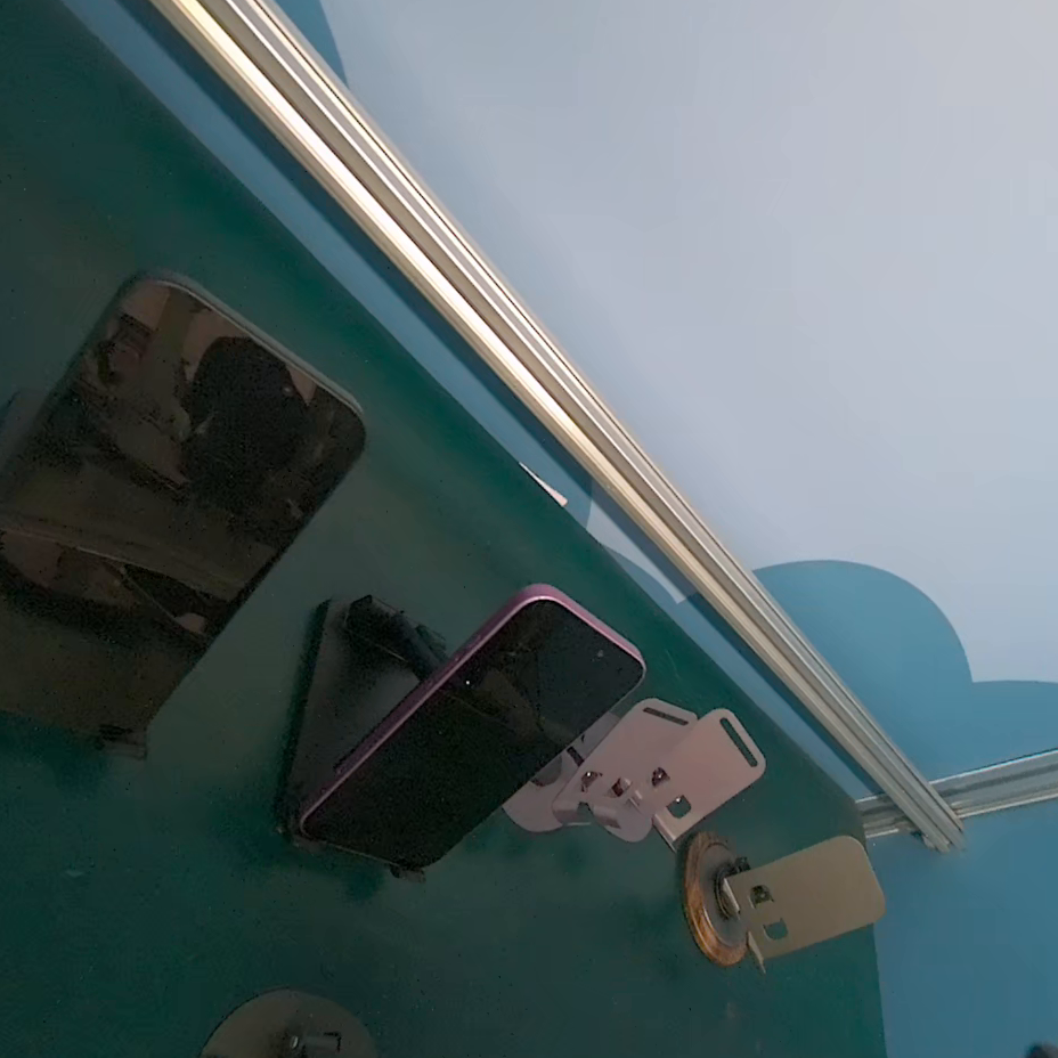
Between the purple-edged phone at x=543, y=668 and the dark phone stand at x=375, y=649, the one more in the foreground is the purple-edged phone.
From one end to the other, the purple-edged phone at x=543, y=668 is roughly 14 cm.
